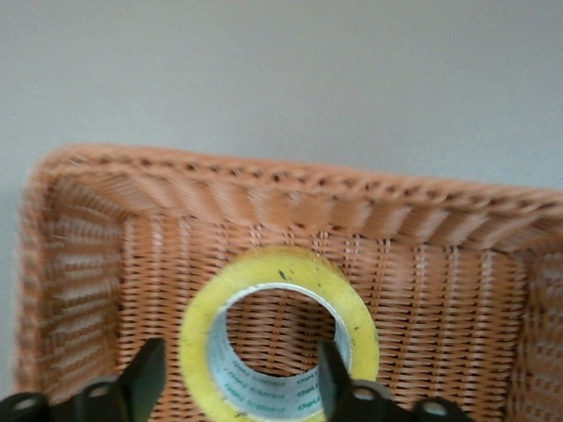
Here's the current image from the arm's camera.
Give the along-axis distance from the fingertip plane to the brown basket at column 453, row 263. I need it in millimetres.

Roughly 85 millimetres.

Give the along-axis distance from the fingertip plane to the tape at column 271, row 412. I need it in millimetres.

Roughly 51 millimetres.

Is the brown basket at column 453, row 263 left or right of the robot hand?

Right for the brown basket at column 453, row 263.

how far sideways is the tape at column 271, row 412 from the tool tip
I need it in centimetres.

From here, 1.4 centimetres right.

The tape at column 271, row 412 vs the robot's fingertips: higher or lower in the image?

The tape at column 271, row 412 is lower in the image.

